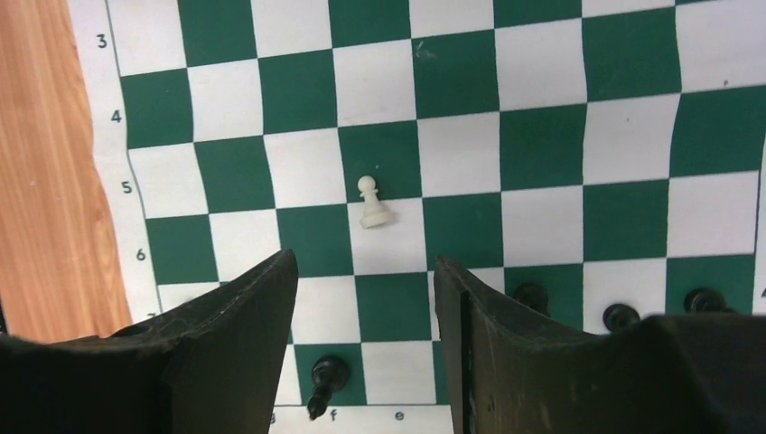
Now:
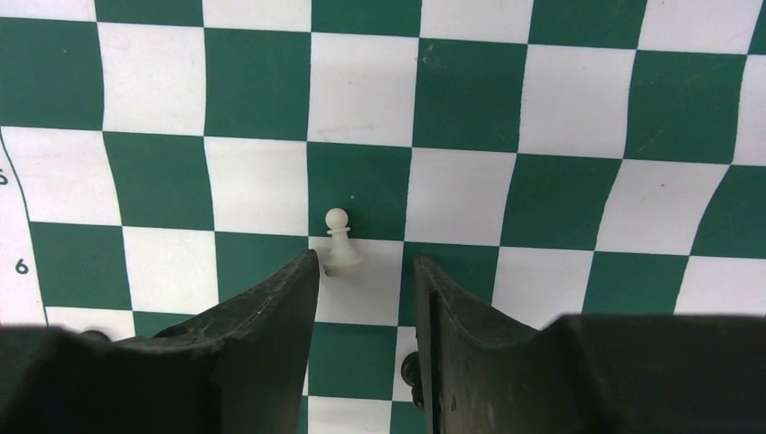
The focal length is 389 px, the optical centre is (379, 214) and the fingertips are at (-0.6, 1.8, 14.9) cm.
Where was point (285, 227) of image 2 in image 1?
[329, 198]
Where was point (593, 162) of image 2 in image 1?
[563, 109]
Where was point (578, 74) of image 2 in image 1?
[538, 44]
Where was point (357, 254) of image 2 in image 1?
[387, 211]
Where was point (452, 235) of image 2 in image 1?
[460, 187]
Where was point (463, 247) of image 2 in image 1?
[471, 196]
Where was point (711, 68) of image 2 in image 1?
[646, 21]
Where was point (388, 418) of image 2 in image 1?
[431, 357]
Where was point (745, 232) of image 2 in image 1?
[713, 150]
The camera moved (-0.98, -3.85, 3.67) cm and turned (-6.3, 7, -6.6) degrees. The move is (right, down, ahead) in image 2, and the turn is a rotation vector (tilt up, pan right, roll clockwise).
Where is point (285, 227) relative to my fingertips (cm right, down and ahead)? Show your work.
Match in image 1: (329, 198)
Lens distortion: small
With the camera's turn undone = (329, 198) rotated by (6.3, -7, 6.6) degrees = (284, 145)
Disparity in y = 145 - 227 = -82 px
Pixels from centre = 145 - 214 = -69 px
Depth = (focal length × move down - pixels from centre × move ahead) / disparity = (389 × (-3.85) - (-69) × 3.67) / (-82) = (-1497.65 - (-253.23)) / (-82) = -1244.42 / (-82) = 15.2 cm
Right of the camera = (x - centre x) × depth / focal length = (285 - 379) × 15.2 / 389 = -3.7 cm
Down from the camera = (y - centre y) × depth / focal length = (227 - 214) × 15.2 / 389 = 0.5 cm
Offset = (right, down, depth) - fingertips = (-3.7, 0.5, 15.2) - (-0.6, 1.8, 14.9) = (-3.1, -1.3, 0.3) cm
Would closing now pinch that exact spot? maybe
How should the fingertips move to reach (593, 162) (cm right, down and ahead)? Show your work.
Match in image 1: (563, 109)
Lens distortion: small
With the camera's turn undone = (563, 109) rotated by (6.3, -7, 6.6) degrees = (526, 87)
Disparity in y = 87 - 162 = -75 px
Pixels from centre = 87 - 214 = -127 px
Depth = (focal length × move down - pixels from centre × move ahead) / disparity = (389 × (-3.85) - (-127) × 3.67) / (-75) = (-1497.65 - (-466.09)) / (-75) = -1031.56 / (-75) = 13.8 cm
Right of the camera = (x - centre x) × depth / focal length = (593 - 379) × 13.8 / 389 = 7.6 cm
Down from the camera = (y - centre y) × depth / focal length = (162 - 214) × 13.8 / 389 = -1.8 cm
Offset = (right, down, depth) - fingertips = (7.6, -1.8, 13.8) - (-0.6, 1.8, 14.9) = (8.2, -3.6, -1.1) cm
Would closing now pinch that exact spot? no
